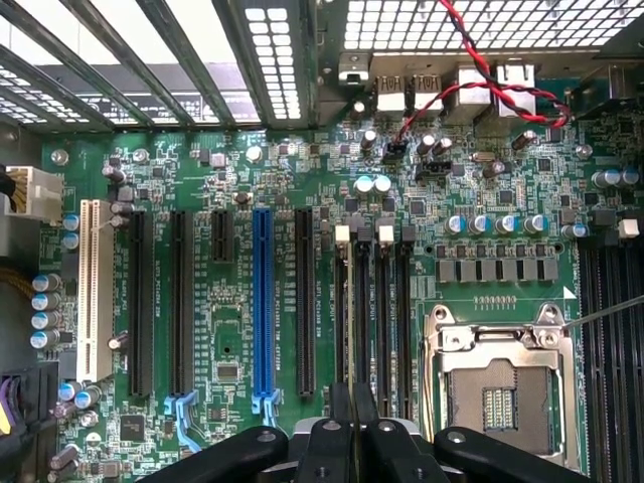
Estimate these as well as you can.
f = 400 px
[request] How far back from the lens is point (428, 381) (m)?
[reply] ~0.197 meters
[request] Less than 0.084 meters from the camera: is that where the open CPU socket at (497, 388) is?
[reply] no
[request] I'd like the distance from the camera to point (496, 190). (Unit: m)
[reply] ~0.204 meters
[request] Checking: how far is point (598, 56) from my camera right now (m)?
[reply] ~0.175 meters
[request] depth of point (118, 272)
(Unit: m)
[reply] ~0.200 meters
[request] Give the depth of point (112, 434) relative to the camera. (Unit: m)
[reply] ~0.195 meters
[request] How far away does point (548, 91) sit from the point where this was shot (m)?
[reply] ~0.199 meters
